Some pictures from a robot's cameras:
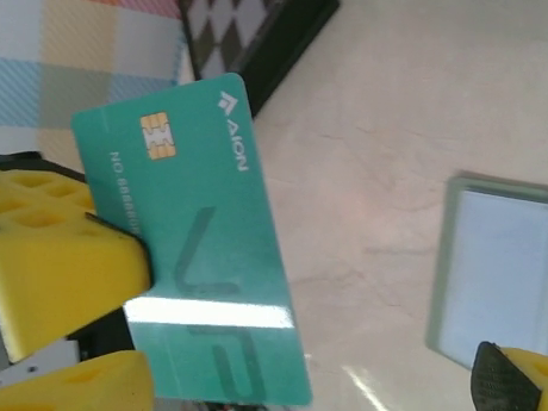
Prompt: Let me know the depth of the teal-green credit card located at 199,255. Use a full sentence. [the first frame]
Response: The camera sees the teal-green credit card located at 199,255 at a depth of 12.2 cm.

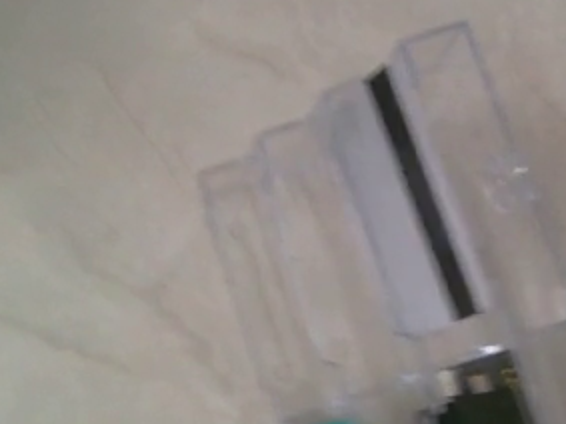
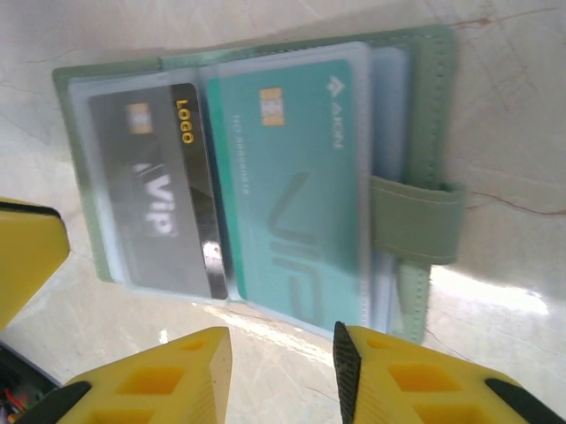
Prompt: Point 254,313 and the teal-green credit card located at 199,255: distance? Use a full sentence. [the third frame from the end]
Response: Measured in 3D, the distance from point 254,313 to the teal-green credit card located at 199,255 is 2.0 cm.

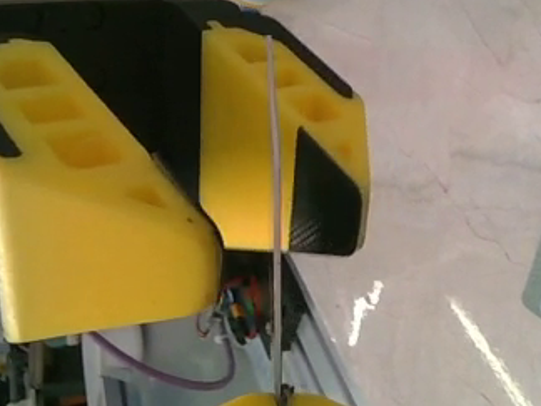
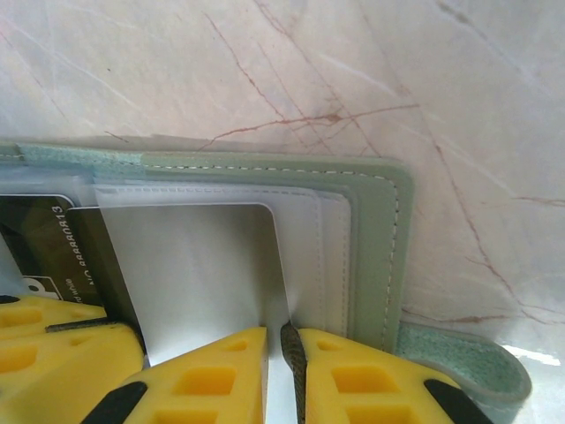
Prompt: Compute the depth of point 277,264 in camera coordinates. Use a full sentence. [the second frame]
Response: The depth of point 277,264 is 32.7 cm.

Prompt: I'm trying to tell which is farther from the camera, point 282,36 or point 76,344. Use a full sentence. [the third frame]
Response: Between point 76,344 and point 282,36, the one that lies farther from the camera is point 76,344.

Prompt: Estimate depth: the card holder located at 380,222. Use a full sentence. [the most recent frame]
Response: The card holder located at 380,222 sits 6.9 cm from the camera.

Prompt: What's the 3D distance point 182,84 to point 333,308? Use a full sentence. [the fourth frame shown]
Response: The Euclidean distance from point 182,84 to point 333,308 measures 29.0 cm.

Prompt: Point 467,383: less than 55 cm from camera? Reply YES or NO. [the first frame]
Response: YES

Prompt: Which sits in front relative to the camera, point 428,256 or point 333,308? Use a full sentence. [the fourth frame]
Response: Comparing how far point 428,256 and point 333,308 are from the camera, the nearer is point 428,256.

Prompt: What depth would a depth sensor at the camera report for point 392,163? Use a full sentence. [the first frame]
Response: Looking through the camera, point 392,163 is about 30.7 cm away.

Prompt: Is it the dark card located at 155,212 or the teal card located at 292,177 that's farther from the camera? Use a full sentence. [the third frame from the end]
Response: Comparing the teal card located at 292,177 and the dark card located at 155,212, the more distant object is the dark card.

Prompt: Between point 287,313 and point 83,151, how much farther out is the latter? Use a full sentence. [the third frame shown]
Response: From the viewpoint, point 83,151 is farther than point 287,313 by approximately 3.5 cm.

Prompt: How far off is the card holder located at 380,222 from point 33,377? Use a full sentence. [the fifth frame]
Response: The real-world distance between point 33,377 and the card holder located at 380,222 is approximately 8.0 cm.

